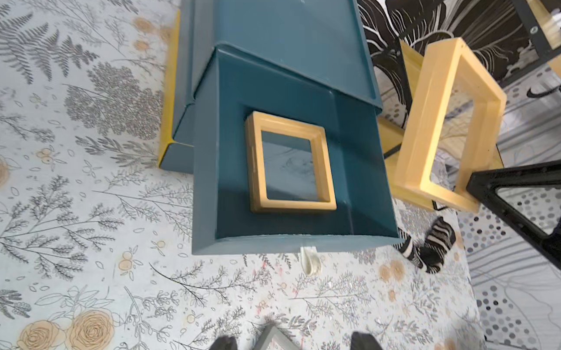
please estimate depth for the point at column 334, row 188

approximately 0.336 m

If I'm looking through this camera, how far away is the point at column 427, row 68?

approximately 0.190 m

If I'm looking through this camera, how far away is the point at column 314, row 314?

approximately 0.435 m

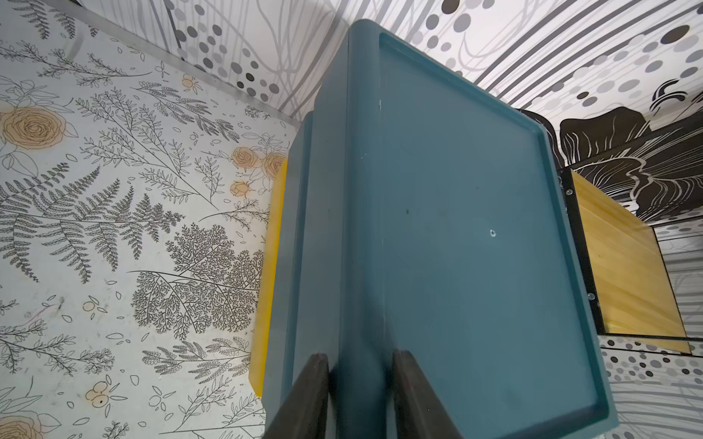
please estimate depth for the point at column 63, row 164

approximately 0.234 m

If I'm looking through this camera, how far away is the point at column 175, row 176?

approximately 0.274 m

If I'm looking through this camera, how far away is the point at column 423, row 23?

approximately 0.265 m

